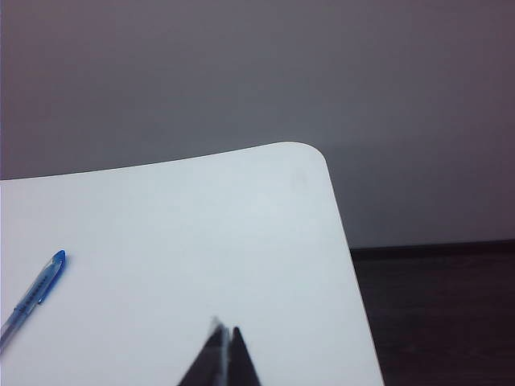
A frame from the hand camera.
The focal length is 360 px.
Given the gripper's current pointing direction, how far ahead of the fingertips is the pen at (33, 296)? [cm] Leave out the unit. 16.3
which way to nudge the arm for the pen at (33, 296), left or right left
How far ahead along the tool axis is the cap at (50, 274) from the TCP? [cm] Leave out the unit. 18.5
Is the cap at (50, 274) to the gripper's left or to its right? left
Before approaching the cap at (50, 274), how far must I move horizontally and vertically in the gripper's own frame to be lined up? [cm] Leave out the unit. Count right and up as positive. (-19.2, -16.2)
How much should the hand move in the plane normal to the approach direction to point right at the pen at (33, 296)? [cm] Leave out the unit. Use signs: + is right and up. (-19.8, -16.8)
